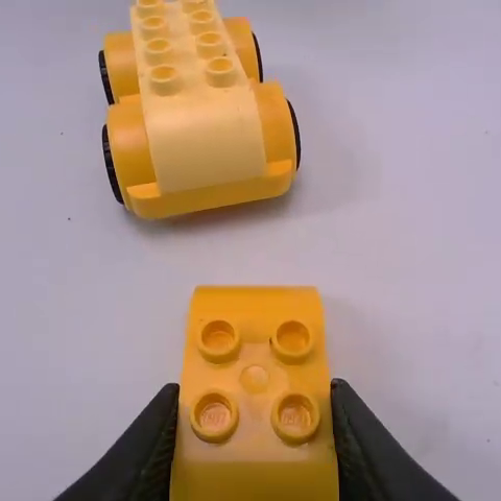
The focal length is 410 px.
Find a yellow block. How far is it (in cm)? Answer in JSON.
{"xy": [255, 428], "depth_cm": 8.0}
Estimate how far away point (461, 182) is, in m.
0.15
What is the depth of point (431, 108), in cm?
17.8
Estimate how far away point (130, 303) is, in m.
0.12
